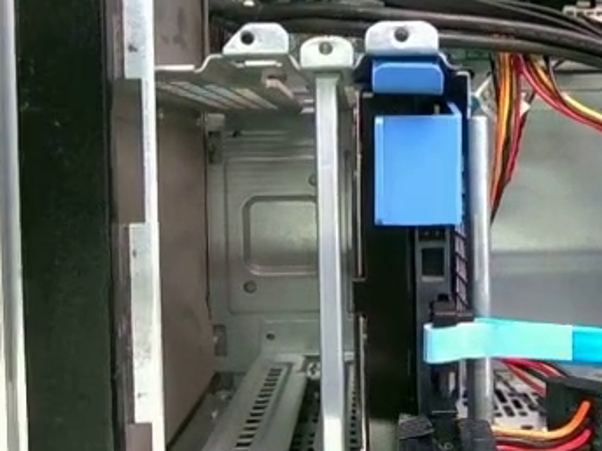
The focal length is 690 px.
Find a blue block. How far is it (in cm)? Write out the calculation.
Pixel: (417, 149)
Edge pixels: (419, 116), (419, 224)
Apparent span = 224 - 116 = 108 px
Physical span ≈ 2.6 cm
Depth = focal length · physical span / apparent span = 690 · 2.6 / 108 = 16.6 cm
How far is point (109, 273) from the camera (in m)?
0.14
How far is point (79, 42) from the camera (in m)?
0.14
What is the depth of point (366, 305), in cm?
16.9
